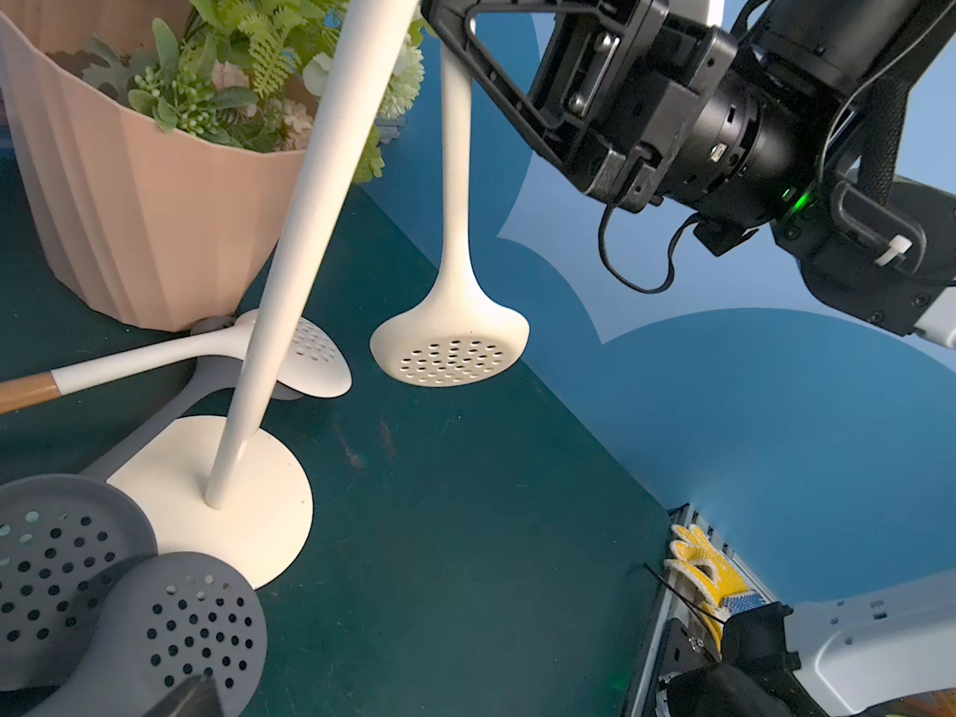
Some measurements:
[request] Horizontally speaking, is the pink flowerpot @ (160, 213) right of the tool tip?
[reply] no
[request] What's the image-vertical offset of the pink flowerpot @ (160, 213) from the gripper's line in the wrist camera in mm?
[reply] up: 49 mm
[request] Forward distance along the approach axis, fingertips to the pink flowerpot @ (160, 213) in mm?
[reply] 266 mm
